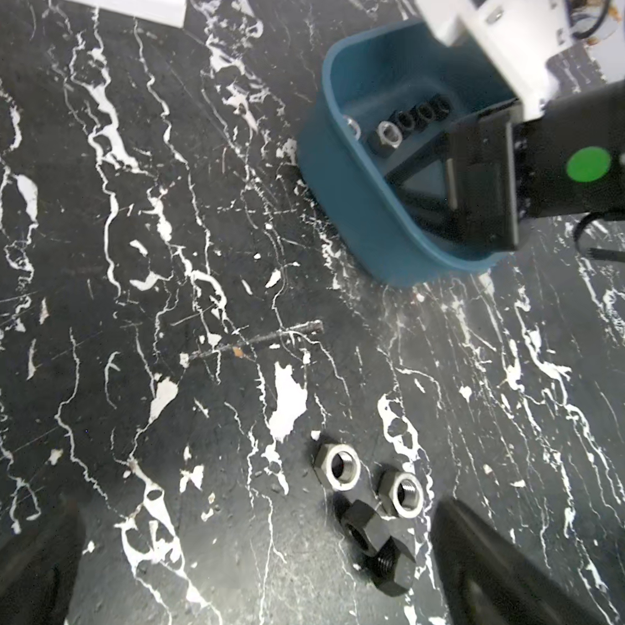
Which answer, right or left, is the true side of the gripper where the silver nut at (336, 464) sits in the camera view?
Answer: right
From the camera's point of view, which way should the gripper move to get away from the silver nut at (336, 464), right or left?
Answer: left
